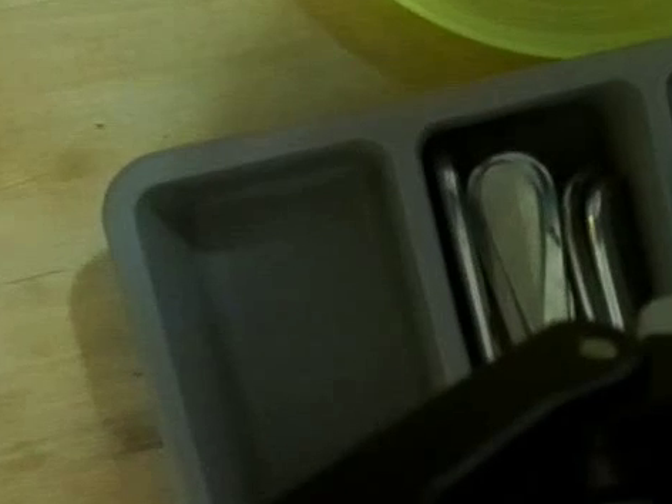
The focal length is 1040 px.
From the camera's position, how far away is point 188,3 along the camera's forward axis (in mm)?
292

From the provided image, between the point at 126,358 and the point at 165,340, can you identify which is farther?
the point at 126,358

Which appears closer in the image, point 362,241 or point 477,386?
point 477,386

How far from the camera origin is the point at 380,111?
25.0cm

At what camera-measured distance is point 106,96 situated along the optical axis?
0.970 feet

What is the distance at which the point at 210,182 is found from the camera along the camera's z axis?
26.8 cm

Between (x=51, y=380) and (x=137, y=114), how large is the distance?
75mm

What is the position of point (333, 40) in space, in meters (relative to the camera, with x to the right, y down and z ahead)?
(0.000, -0.059, 0.293)

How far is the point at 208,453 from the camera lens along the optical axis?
10.67 inches

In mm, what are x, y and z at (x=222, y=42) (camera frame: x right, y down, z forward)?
(-30, -57, 293)

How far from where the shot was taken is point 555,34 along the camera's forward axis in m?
0.280

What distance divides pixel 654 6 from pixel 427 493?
22.4cm

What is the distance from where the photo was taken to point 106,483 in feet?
1.020

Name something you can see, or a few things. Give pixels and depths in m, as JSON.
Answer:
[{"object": "grey utensil tray", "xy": [284, 278], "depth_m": 0.296}]

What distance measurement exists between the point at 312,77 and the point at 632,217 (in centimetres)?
9.7

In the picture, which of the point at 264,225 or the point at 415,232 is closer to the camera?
the point at 415,232

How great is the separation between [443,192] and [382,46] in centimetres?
5.4

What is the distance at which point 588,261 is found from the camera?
27.4 centimetres
